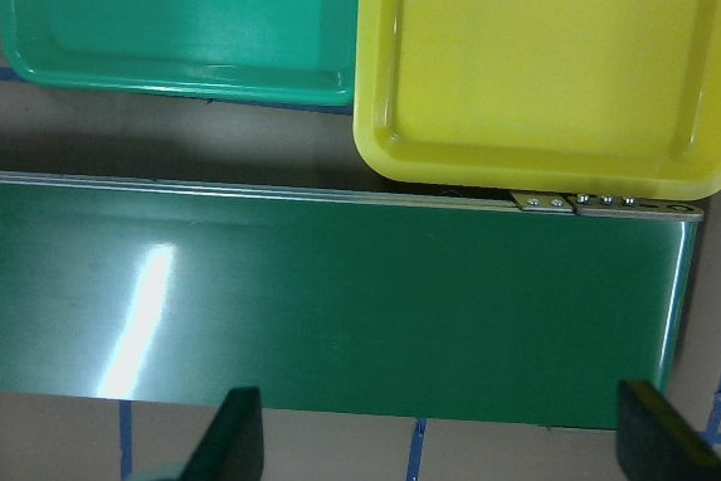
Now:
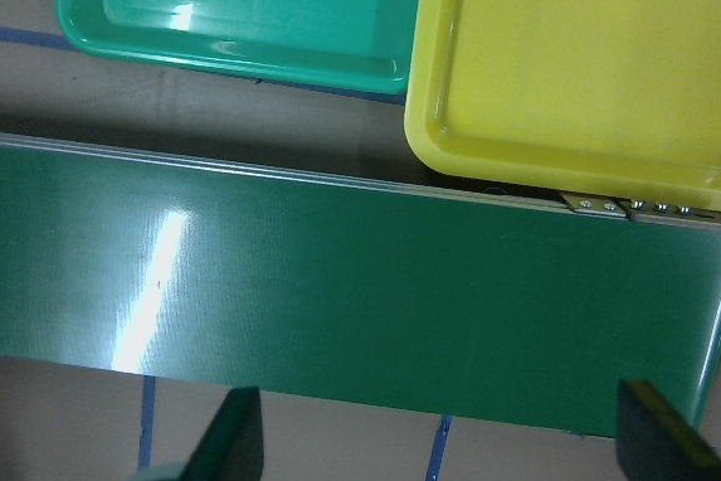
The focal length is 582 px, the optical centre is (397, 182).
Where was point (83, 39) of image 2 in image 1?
[30, 70]
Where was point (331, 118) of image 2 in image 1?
[284, 133]
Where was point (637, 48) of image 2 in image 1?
[577, 46]
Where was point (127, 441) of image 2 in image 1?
[107, 465]
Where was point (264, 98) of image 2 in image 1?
[217, 117]
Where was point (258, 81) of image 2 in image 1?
[209, 101]
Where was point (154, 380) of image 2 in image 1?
[130, 406]
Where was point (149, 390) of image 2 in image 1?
[125, 416]
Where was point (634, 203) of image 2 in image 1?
[580, 197]
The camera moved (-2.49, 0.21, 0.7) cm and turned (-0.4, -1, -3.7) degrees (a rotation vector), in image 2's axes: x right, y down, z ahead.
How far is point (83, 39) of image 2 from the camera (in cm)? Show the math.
Same point in image 1: (30, 70)
Lens distortion: small
Without the rotation = (30, 70) rotated by (0.4, 1, 3.7) degrees = (52, 44)
Disparity in x = 52 - 83 = -31 px
Pixels from centre = 52 - 397 = -345 px
Depth = (focal length * move right - pixels from centre * move ahead) / disparity = (582 * (-2.49) - (-345) * 0.7) / (-31) = (-1449.18 - (-241.5)) / (-31) = -1207.68 / (-31) = 39.0 cm
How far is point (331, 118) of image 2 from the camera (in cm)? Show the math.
Same point in image 1: (284, 133)
Lens distortion: small
Without the rotation = (284, 133) rotated by (0.4, 1, 3.7) degrees = (298, 122)
Disparity in x = 298 - 331 = -33 px
Pixels from centre = 298 - 397 = -99 px
Depth = (focal length * move right - pixels from centre * move ahead) / disparity = (582 * (-2.49) - (-99) * 0.7) / (-33) = (-1449.18 - (-69.3)) / (-33) = -1379.88 / (-33) = 41.8 cm
